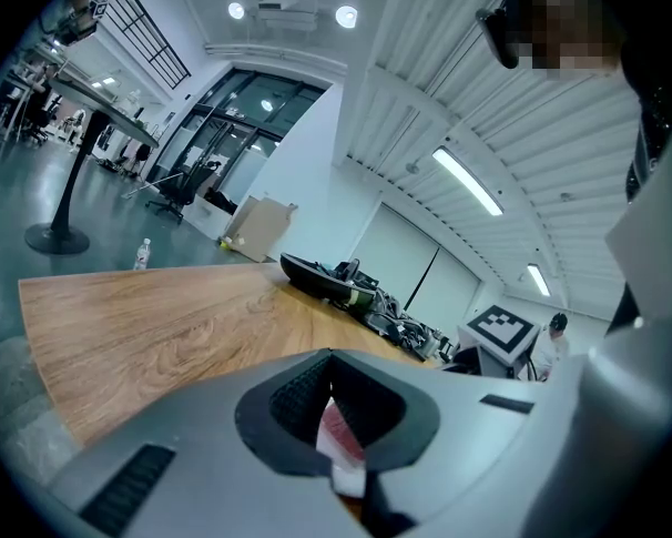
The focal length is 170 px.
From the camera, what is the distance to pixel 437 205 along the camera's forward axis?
293.5 centimetres

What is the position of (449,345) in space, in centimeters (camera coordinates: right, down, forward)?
(289.4, 195.4, 361.8)

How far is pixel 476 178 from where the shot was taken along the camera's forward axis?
147.6 centimetres

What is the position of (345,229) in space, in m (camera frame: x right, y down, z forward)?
(0.186, -0.779, 3.201)

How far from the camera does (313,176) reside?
300.1 cm

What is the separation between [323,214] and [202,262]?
7.309 feet

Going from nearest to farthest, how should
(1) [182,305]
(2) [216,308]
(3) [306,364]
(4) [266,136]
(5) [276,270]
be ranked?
(3) [306,364], (1) [182,305], (2) [216,308], (5) [276,270], (4) [266,136]

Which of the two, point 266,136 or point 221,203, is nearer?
point 221,203

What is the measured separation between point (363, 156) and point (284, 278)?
10.195 feet

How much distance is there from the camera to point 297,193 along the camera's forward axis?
3006 millimetres

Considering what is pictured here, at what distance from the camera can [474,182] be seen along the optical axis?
1518 millimetres

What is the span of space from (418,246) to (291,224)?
273.7cm

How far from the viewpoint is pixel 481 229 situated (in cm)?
264.1

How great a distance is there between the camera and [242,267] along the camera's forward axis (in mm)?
499

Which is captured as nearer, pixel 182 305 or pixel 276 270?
pixel 182 305

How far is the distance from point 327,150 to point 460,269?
4.114m

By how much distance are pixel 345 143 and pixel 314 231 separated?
1.632 meters

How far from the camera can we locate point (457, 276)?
365.5 cm

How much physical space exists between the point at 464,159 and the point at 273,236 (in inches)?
124.68

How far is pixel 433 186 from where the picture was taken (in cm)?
248.7

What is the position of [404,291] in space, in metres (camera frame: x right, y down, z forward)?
(1.508, 0.494, 3.558)

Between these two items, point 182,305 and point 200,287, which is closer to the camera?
point 182,305

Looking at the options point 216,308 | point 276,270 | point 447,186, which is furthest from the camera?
point 447,186
